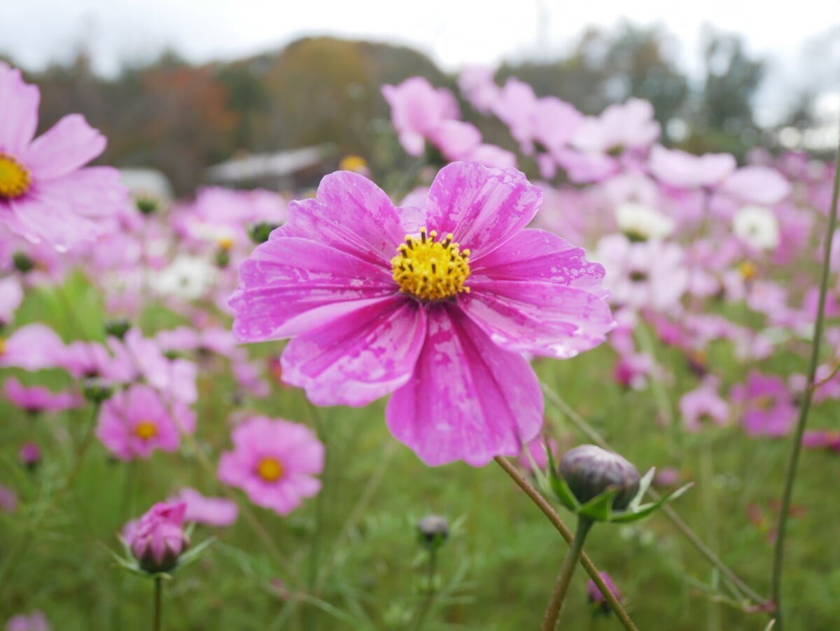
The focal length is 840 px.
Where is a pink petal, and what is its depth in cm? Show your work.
Location: (302, 287)
Endpoints: (229, 302), (389, 269)
Size in the image = √((389 - 229)² + (302 - 269)²) = 163 px
True size ≈ 3.0 cm
Distance from the camera = focal length · true size / size in the image = 840 · 3.0 / 163 = 15.5 cm
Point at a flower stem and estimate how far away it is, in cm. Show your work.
Location: (654, 495)
Endpoints: (540, 384), (760, 604)
Size in the image = √((760 - 540)² + (604 - 384)²) = 311 px
True size ≈ 7.3 cm
Distance from the camera = focal length · true size / size in the image = 840 · 7.3 / 311 = 19.7 cm
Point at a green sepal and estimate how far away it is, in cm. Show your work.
Location: (647, 508)
Endpoints: (613, 521), (693, 484)
Size in the image = √((693 - 613)² + (521 - 484)²) = 88 px
True size ≈ 1.4 cm
Distance from the camera = focal length · true size / size in the image = 840 · 1.4 / 88 = 13.4 cm
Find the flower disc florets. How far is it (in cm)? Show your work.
Location: (431, 267)
Endpoints: (391, 259), (469, 274)
Size in the image = √((469 - 391)² + (274 - 259)²) = 79 px
True size ≈ 1.6 cm
Distance from the camera = focal length · true size / size in the image = 840 · 1.6 / 79 = 17.0 cm
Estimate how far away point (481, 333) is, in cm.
15.8
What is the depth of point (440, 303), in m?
0.17
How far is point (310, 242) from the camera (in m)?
0.16
